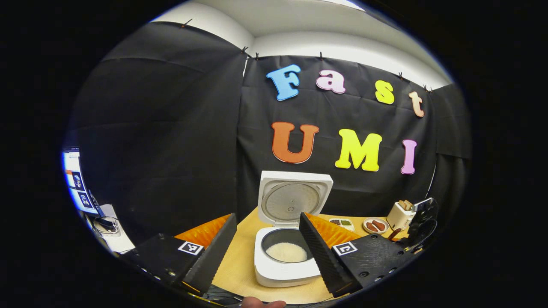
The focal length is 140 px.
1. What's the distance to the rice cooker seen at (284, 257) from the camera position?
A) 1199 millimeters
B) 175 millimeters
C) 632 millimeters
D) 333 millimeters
D
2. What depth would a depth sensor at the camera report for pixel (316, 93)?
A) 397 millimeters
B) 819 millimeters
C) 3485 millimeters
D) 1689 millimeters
B
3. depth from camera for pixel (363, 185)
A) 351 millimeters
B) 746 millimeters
B
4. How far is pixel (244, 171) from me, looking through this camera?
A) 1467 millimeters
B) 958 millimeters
B
